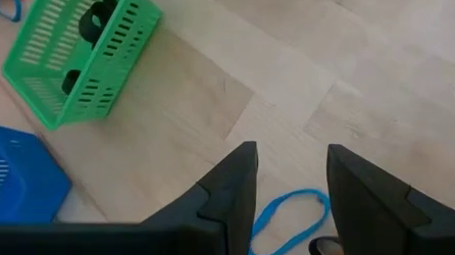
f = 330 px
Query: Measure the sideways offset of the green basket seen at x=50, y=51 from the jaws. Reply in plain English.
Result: Roughly 239 mm to the left.
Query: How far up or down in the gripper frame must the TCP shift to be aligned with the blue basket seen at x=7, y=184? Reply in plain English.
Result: Moving 174 mm down aligns it.
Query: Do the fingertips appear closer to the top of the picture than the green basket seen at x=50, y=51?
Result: No.
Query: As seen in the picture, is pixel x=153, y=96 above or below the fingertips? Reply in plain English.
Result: In the picture, pixel x=153, y=96 is above the fingertips.
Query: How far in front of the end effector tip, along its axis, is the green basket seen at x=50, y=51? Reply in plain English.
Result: 249 mm along the approach axis.
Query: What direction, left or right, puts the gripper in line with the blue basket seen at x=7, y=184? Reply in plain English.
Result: Left, no doubt.
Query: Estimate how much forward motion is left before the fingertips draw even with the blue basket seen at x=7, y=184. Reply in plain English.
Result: 230 mm ahead.
